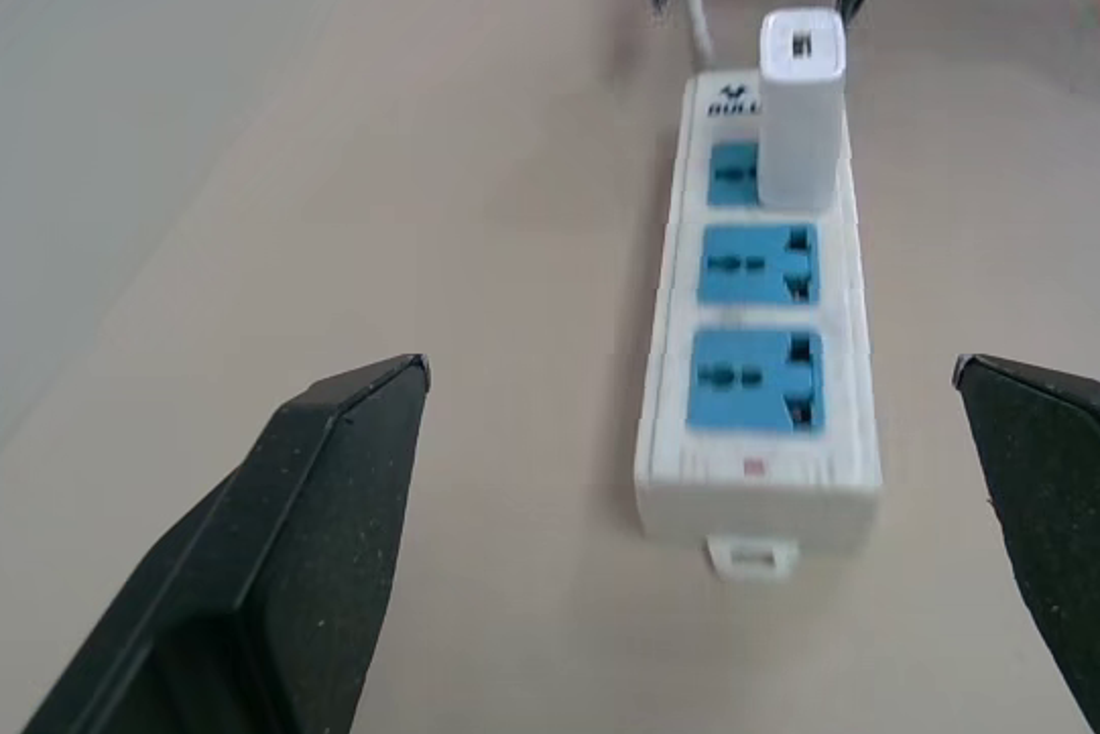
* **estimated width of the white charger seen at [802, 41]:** 2.1 centimeters
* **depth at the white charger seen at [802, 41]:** 22.0 centimeters
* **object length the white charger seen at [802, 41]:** 5.6 centimeters
